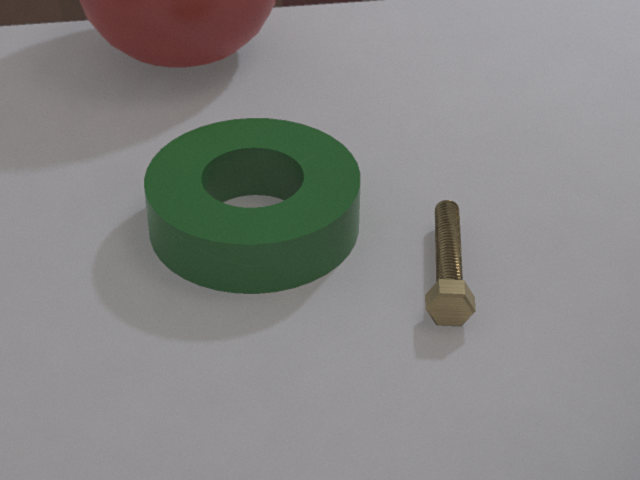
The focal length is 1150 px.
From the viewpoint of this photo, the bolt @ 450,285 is 329 mm away.
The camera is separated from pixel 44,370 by 319 mm.
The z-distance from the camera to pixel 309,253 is 342 mm.
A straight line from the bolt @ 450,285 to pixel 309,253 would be 43 mm long.
